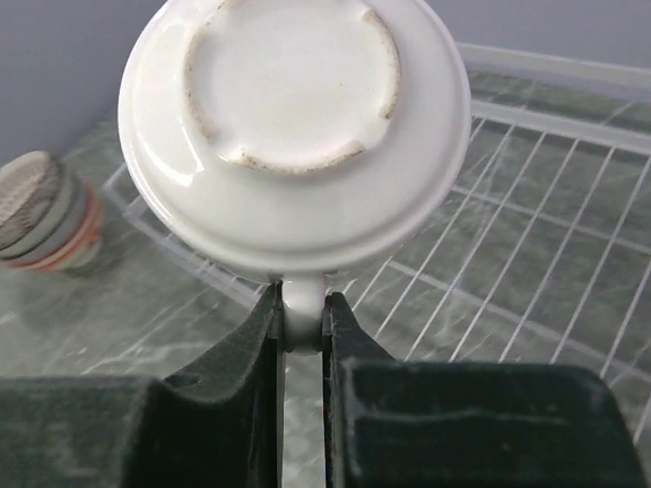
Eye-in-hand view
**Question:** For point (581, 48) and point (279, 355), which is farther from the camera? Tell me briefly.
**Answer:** Point (581, 48) lies farther out.

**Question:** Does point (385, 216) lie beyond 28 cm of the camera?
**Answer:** No.

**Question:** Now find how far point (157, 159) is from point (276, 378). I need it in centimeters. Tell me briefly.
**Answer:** Roughly 6.7 cm.

